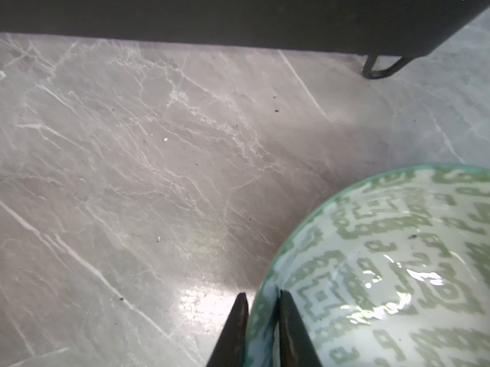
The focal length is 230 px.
**The pale green bowl at x=436, y=275 - right of the hand or not?**
yep

